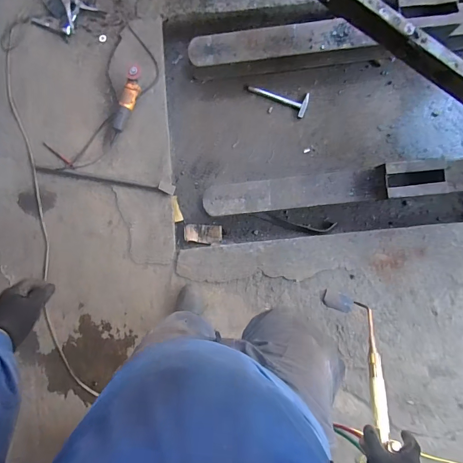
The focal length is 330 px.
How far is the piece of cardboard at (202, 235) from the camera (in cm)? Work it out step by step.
Opposite edges: (183, 233), (222, 235)
True span ≈ 17.4 cm
Apparent span = √((222 − 183)² + (235 − 233)²) = 39 px
Depth = focal length × true span / apparent span = 330 × 17.4 / 39 = 147.2 cm
